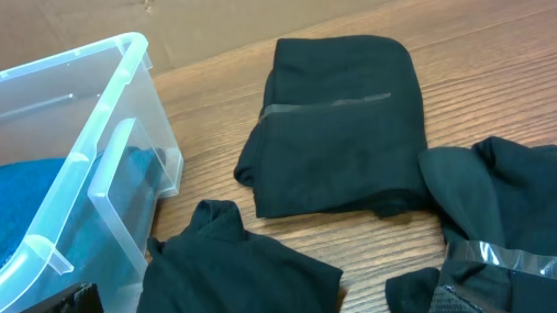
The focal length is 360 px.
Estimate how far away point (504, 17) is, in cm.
44.2
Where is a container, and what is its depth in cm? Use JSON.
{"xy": [66, 111], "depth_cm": 37.4}
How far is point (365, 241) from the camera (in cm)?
26.4
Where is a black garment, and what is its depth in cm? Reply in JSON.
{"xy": [237, 310], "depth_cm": 20.4}
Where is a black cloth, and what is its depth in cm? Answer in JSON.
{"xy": [337, 141], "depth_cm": 29.7}
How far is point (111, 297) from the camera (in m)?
0.23
